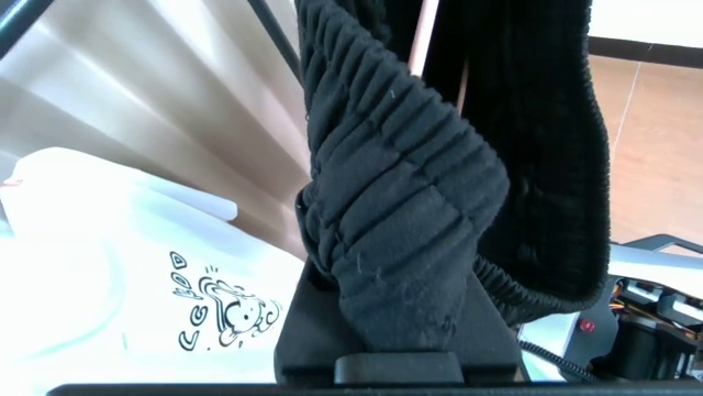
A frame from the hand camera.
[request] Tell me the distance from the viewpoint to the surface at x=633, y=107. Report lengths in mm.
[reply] I'd say 1215 mm.
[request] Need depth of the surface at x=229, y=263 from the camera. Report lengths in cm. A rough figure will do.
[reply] Roughly 69 cm from the viewpoint.
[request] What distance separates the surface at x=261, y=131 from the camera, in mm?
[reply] Looks like 829 mm.
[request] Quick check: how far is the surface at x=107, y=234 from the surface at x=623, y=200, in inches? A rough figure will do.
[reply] That's roughly 53 in.
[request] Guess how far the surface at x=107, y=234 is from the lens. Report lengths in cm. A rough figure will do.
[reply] Roughly 44 cm from the viewpoint.
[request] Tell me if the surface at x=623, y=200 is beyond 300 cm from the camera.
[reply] no
